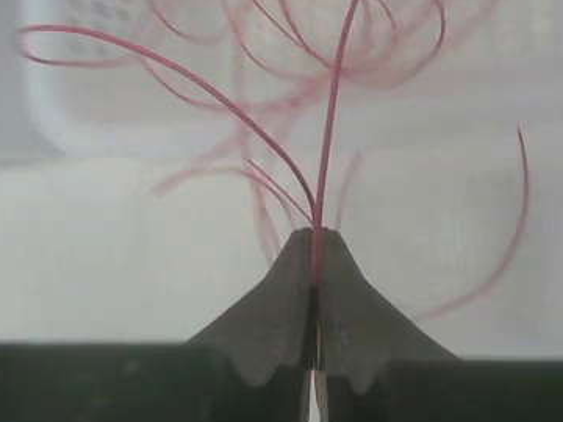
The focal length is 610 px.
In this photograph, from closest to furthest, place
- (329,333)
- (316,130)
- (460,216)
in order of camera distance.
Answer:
(329,333) < (316,130) < (460,216)

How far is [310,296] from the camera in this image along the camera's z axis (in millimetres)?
101

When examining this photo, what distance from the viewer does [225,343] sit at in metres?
0.082

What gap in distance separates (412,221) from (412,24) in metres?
0.098

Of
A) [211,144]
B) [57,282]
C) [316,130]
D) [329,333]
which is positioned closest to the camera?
[329,333]

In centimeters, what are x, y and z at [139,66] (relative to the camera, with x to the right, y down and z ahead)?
(-7.0, -7.2, 30.5)

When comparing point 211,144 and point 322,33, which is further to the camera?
point 322,33

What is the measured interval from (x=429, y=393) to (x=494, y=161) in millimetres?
269

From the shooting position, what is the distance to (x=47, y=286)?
40.8 cm

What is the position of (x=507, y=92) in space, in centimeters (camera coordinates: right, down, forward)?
(7.0, -3.7, 18.4)

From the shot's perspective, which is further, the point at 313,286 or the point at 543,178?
the point at 543,178

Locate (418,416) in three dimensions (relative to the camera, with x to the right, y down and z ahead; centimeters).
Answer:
(0.7, 1.1, 3.2)

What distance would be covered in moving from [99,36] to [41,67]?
0.108 feet

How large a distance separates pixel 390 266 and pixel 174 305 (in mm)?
134

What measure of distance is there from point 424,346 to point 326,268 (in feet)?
0.117

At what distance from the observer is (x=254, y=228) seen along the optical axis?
342 mm

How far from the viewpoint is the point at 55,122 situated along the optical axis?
264mm

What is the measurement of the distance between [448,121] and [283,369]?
0.143 metres

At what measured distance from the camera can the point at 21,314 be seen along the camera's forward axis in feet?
1.374

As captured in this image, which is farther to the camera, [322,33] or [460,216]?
[322,33]

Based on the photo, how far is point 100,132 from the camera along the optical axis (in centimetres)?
25.4

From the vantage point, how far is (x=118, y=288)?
383 millimetres

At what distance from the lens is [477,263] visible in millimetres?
288
